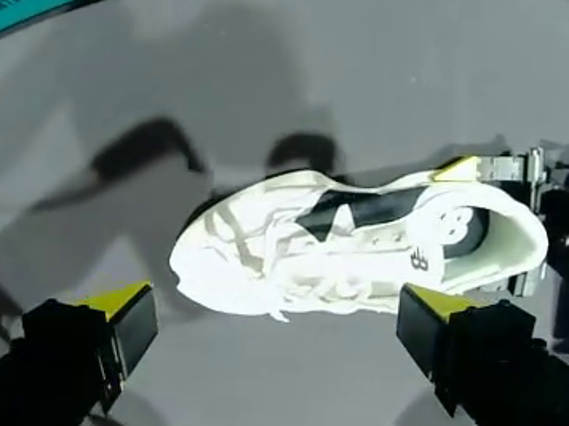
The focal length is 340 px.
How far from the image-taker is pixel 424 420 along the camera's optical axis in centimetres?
36.3

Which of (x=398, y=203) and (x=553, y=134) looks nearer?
(x=398, y=203)

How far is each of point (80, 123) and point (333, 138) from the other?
0.250 metres

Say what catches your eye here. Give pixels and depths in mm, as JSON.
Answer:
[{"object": "shoe", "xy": [350, 249], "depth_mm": 219}]

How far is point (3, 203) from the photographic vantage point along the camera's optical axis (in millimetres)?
311

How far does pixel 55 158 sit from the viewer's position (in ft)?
0.976

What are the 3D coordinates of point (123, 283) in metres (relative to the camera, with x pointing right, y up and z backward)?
(-0.169, -0.078, -0.325)

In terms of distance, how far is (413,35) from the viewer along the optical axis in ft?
0.867

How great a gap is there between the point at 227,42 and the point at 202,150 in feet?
0.331

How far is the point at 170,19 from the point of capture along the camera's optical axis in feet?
0.872

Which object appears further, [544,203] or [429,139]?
[429,139]

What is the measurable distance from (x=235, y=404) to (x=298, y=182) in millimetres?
277

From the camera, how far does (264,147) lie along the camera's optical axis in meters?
0.291

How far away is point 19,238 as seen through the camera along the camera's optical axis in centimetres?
32.0

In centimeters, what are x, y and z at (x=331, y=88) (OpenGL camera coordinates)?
(4.1, 10.8, -27.8)

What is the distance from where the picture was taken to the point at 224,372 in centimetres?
34.6

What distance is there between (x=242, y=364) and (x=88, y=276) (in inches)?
7.55

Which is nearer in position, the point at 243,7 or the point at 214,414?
the point at 243,7
